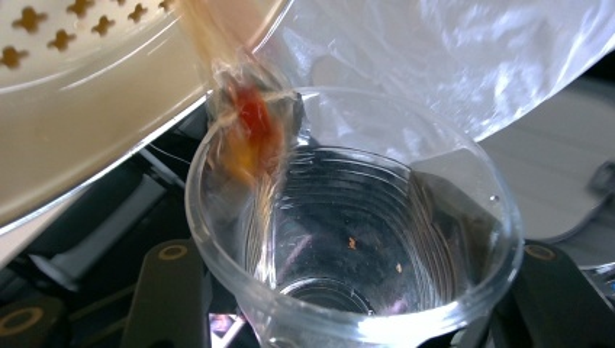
The depth of the spot at pixel (x=406, y=34) is six inches.
Looking through the camera, the spot at pixel (x=601, y=196) is about nine inches away.
Measured in 3D, the distance from the spot at pixel (x=406, y=34) to the spot at pixel (x=311, y=25) is two inches.
The spot at pixel (x=65, y=190) lies at roughly four inches from the camera.
The z-distance from the camera to the spot at pixel (x=311, y=25) is seven inches.
Judging by eye, the spot at pixel (x=344, y=21) is six inches from the camera.
The spot at pixel (x=611, y=163) is at a depth of ten inches.
